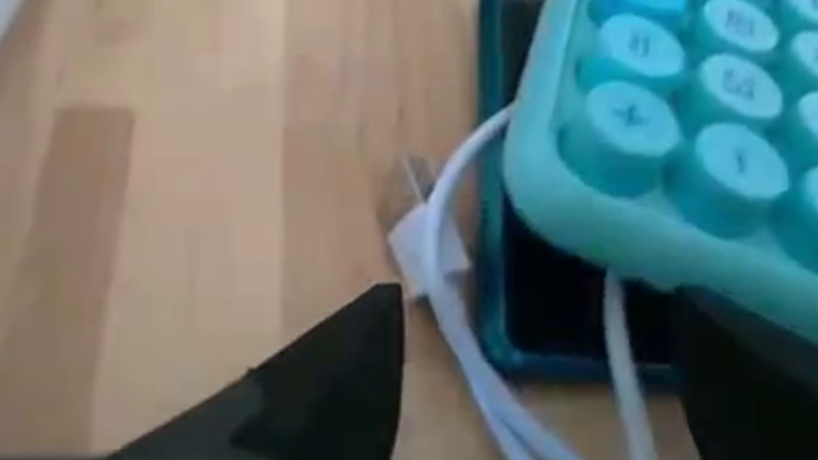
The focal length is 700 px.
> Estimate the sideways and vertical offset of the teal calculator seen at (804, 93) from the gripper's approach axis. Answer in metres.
0.054 m right, 0.027 m up.
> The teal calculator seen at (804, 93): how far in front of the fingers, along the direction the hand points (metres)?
0.040 m.
